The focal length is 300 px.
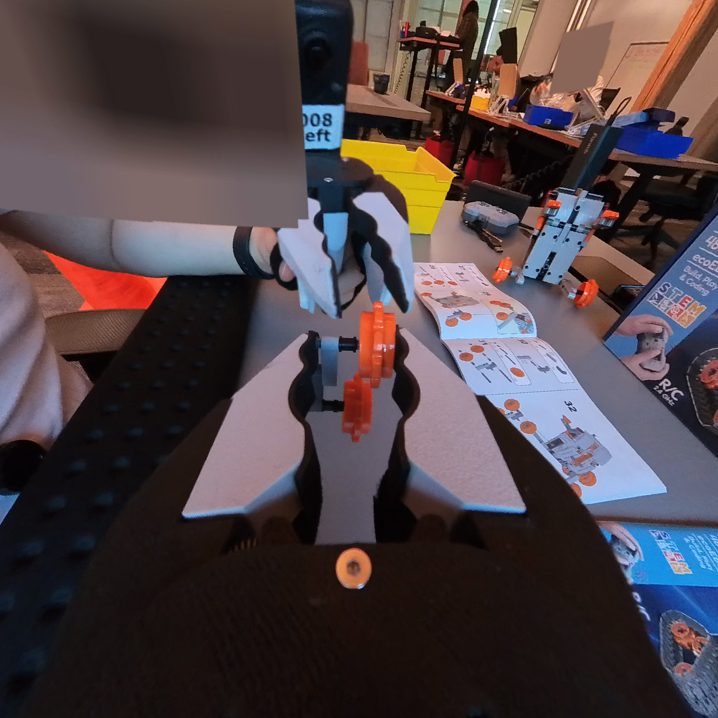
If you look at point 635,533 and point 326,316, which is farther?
point 326,316

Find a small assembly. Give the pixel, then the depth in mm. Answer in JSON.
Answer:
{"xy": [328, 361], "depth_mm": 139}

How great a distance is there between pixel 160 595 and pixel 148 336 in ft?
0.901

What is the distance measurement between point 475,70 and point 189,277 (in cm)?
310.3

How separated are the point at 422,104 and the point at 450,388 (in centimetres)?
588.4

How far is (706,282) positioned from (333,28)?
359 millimetres

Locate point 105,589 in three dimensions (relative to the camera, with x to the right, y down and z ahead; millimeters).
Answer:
(-43, 39, 51)

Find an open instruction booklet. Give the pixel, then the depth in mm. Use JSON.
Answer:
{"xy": [505, 369], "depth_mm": 309}

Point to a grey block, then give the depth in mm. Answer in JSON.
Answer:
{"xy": [491, 221], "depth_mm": 573}

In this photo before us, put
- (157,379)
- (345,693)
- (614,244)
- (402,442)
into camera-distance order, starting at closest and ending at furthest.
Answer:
(345,693) → (402,442) → (157,379) → (614,244)

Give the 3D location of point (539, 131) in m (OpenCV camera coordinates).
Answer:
(1.267, -1.602, 2.120)

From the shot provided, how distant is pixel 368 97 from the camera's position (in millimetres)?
1659

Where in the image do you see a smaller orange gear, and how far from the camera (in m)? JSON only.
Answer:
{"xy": [355, 408], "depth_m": 0.152}

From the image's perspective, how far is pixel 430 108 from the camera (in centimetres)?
427.7

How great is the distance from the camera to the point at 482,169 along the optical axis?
11.054 feet

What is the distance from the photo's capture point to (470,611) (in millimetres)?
45

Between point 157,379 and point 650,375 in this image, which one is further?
point 650,375

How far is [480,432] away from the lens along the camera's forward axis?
0.081 m

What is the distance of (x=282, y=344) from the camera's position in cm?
30.8

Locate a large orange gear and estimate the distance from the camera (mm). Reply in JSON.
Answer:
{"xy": [376, 349], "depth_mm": 123}

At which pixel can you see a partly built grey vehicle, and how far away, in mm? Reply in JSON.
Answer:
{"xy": [559, 241], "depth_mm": 421}

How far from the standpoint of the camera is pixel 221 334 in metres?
0.281

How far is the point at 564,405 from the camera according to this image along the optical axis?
0.287 metres
